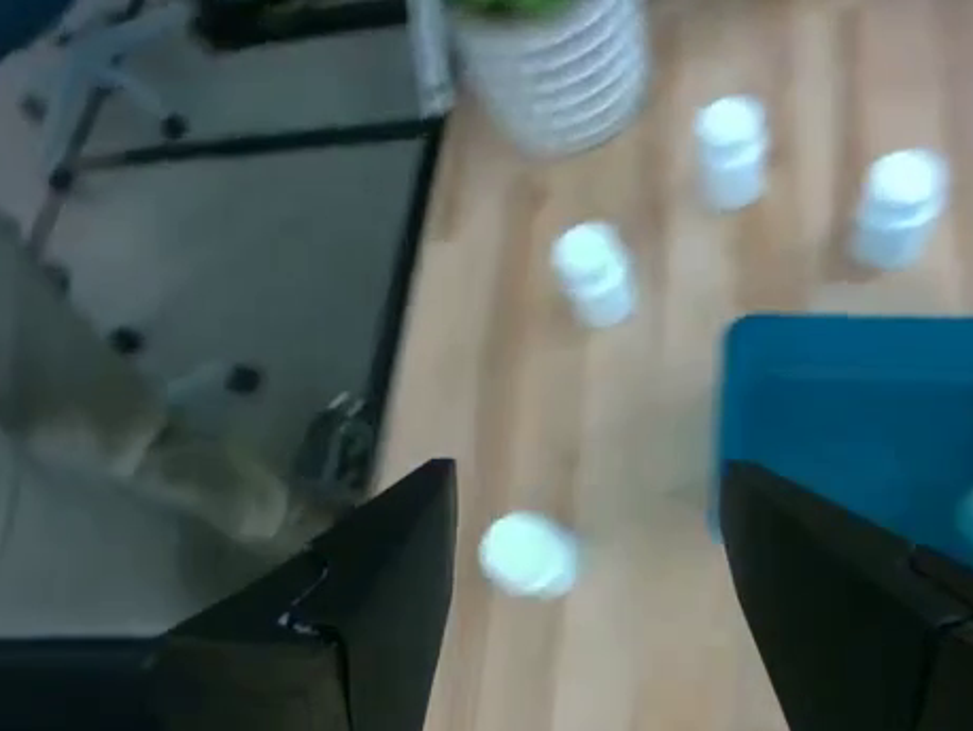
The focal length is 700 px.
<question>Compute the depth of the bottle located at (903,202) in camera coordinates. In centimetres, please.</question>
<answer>37.8 centimetres</answer>
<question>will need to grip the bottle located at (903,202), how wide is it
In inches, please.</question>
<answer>1.7 inches</answer>
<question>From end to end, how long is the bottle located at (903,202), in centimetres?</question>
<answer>7.3 centimetres</answer>
